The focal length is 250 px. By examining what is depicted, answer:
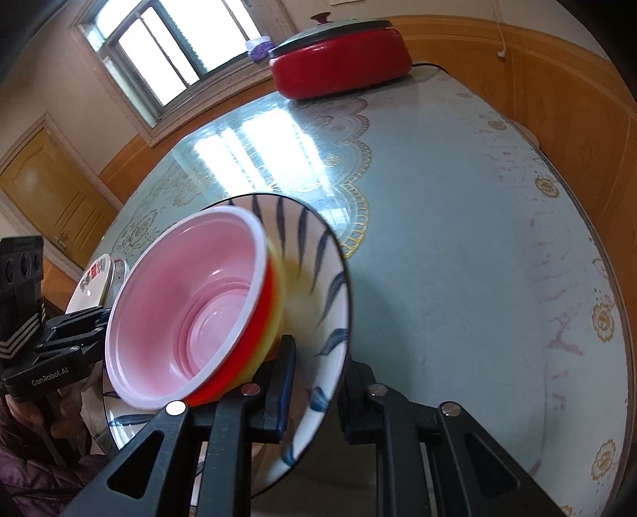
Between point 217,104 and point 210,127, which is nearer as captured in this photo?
point 210,127

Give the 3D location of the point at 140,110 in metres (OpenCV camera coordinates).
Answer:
(-1.336, -1.294, 1.190)

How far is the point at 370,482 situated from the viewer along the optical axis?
0.287ft

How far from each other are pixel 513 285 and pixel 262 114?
611mm

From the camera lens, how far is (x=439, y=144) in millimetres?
203

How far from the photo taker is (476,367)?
100 millimetres

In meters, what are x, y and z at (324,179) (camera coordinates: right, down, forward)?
(0.011, -0.098, 0.229)

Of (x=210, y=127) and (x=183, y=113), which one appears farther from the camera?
(x=183, y=113)

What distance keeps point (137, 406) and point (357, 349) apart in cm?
11.7

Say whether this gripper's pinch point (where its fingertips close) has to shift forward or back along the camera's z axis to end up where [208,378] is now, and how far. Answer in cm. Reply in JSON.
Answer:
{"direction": "back", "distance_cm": 5.3}

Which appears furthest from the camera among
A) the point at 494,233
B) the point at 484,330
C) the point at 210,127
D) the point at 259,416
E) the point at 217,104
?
the point at 217,104

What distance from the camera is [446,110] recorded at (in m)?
0.240

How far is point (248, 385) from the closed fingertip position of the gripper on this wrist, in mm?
54

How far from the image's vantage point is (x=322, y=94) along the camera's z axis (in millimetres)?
388

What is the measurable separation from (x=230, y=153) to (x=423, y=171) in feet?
1.149

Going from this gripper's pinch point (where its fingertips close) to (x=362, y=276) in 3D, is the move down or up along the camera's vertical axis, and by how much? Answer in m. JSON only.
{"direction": "up", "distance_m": 0.037}

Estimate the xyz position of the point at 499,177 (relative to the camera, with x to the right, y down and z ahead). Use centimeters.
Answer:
(16.1, -8.7, 15.3)

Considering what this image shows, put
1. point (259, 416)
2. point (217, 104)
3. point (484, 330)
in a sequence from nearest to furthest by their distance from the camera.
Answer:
point (259, 416) → point (484, 330) → point (217, 104)

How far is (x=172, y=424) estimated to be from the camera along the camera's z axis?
0.189 feet

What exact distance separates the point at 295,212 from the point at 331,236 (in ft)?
0.095

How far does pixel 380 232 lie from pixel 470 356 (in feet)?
0.340

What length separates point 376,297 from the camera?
0.144 metres

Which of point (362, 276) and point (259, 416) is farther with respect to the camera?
point (362, 276)

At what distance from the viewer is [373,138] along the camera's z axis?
0.811 feet

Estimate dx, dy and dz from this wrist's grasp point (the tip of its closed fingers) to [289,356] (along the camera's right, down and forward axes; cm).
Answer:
(-1.1, -0.4, -3.2)

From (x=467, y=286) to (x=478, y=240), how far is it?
3.9cm

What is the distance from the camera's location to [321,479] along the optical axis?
96mm
